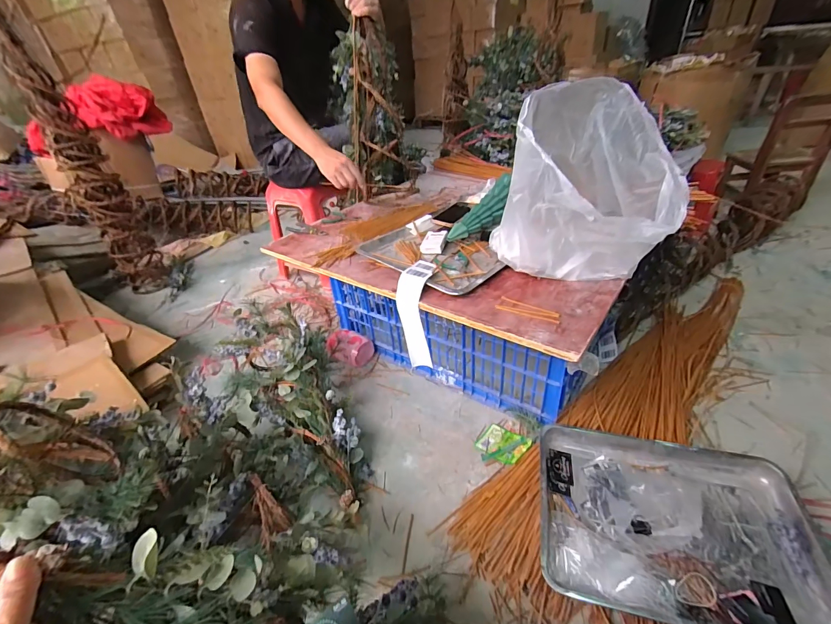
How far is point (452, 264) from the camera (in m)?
0.92
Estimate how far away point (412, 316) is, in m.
0.82
